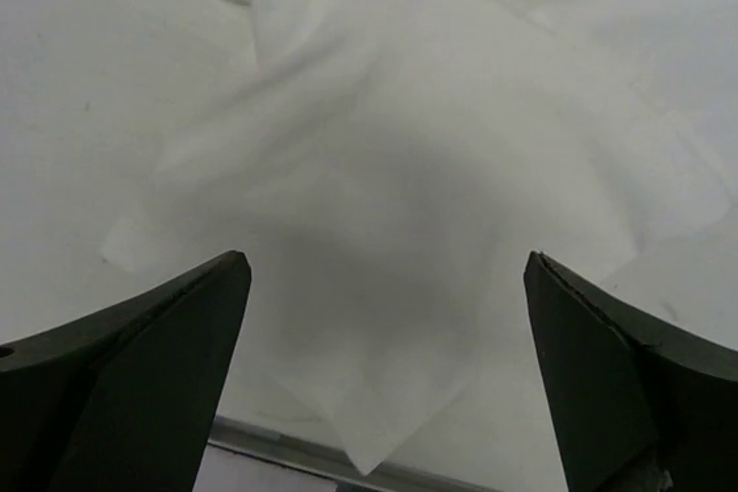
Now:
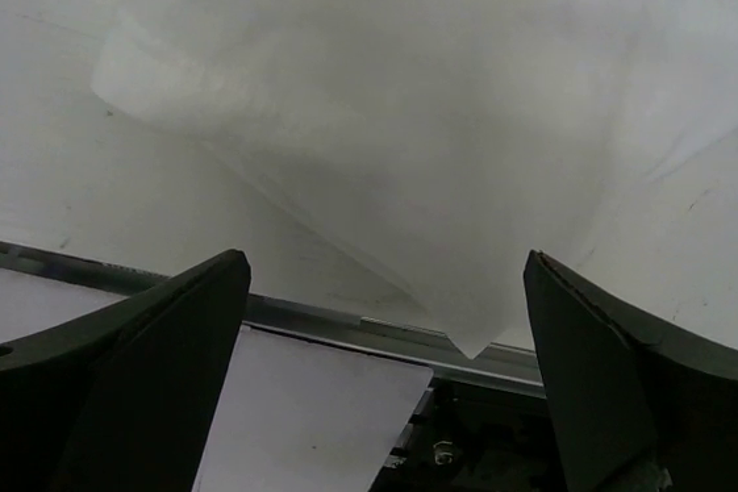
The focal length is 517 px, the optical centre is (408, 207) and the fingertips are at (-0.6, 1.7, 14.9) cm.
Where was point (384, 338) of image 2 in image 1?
[297, 453]
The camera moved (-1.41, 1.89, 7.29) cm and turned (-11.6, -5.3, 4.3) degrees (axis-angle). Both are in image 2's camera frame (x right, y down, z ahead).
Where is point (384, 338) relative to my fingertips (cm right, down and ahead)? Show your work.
Match in image 1: (297, 453)
Lens distortion: small, but the shift is too small to rely on once the turn is undone
Estimated depth ~ 22.9 cm
Right of the camera = (x - centre x) * depth / focal length = (384 - 408) * 22.9 / 517 = -1.1 cm
Down from the camera = (y - centre y) * depth / focal length = (338 - 207) * 22.9 / 517 = 5.8 cm
Offset = (right, down, depth) - fingertips = (-1.1, 5.8, 22.9) - (-0.6, 1.7, 14.9) = (-0.5, 4.1, 8.0) cm
Between the fingers? no
